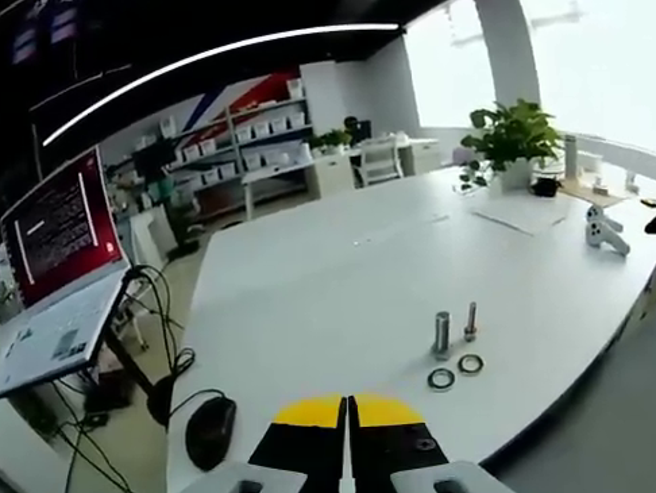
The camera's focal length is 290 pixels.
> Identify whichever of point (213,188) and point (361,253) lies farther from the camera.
point (213,188)
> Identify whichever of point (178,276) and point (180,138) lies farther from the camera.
point (180,138)
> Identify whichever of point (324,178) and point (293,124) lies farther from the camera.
point (293,124)
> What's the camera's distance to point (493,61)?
2.17 meters
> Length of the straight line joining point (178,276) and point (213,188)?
2.46 meters
